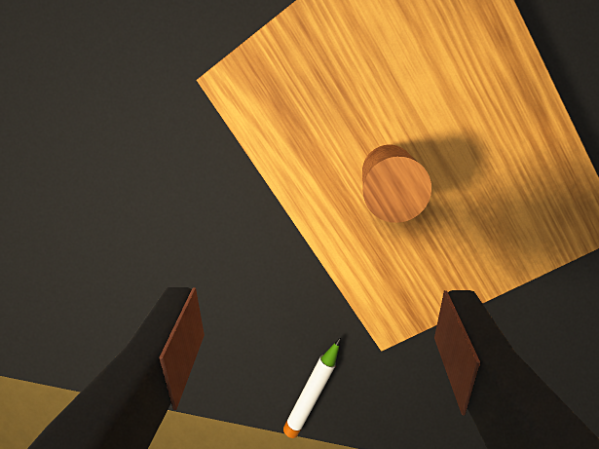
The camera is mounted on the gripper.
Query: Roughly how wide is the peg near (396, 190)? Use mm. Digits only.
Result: 30
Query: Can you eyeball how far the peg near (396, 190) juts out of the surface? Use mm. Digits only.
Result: 57
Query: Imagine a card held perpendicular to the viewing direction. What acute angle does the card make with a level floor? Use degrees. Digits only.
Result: 19
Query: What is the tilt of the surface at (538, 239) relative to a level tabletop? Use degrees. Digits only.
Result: 0
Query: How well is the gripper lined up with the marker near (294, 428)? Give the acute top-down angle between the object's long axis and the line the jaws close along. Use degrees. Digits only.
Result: 67
